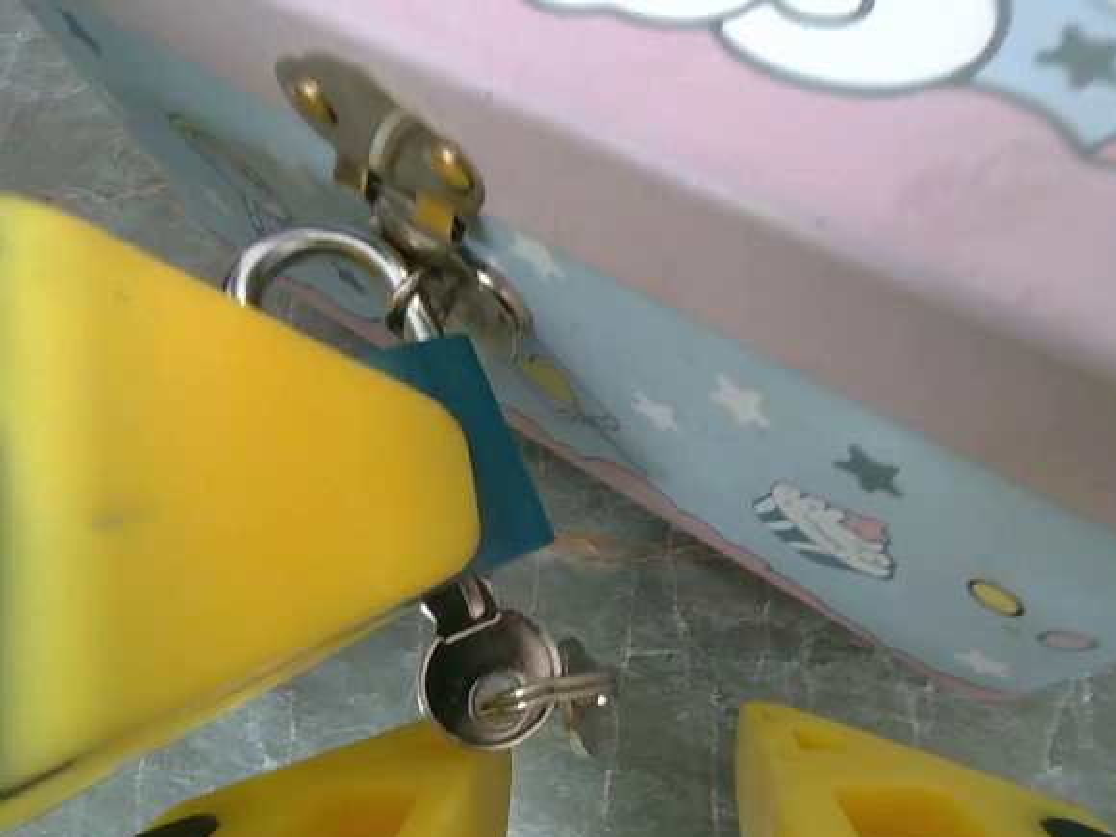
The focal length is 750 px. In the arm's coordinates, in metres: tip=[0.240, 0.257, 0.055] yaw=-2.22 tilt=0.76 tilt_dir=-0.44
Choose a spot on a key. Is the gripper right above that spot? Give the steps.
Key: at (487, 682)
Where the gripper would land: (671, 720)
Offset right in the image ≈ -0.010 m
Offset up in the image ≈ 0.007 m
Image right, in the arm's axes = (cos(yaw), sin(yaw)) = (cos(-2.22), sin(-2.22)) = (-0.605, -0.797)
Image up, in the arm's axes = (-sin(yaw), cos(yaw)) = (0.797, -0.605)
Move = offset right × image right + offset up × image up = -0.010 × (-0.605, -0.797) + 0.007 × (0.797, -0.605) = (0.012, 0.004) m
New position = tip + move = (0.240, 0.257) + (0.012, 0.004) = (0.252, 0.261) m
Distance to move = √(0.012² + 0.004²) = 0.013 m
Lined up (within 0.02 m)? 0.013 < 0.02, so yes
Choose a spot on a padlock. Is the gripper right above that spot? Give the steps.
Padlock: at (487, 453)
Where the gripper would land: (671, 720)
Offset right in the image ≈ -0.008 m
Offset up in the image ≈ 0.029 m
Image right, in the arm's axes = (cos(yaw), sin(yaw)) = (cos(-2.22), sin(-2.22)) = (-0.605, -0.797)
Image up, in the arm's axes = (-sin(yaw), cos(yaw)) = (0.797, -0.605)
Move = offset right × image right + offset up × image up = -0.008 × (-0.605, -0.797) + 0.029 × (0.797, -0.605) = (0.028, -0.011) m
New position = tip + move = (0.240, 0.257) + (0.028, -0.011) = (0.268, 0.246) m
Distance to move = √(0.028² + (-0.011)²) = 0.030 m
Lined up (within 0.02 m)? 0.030 ≥ 0.02, so no
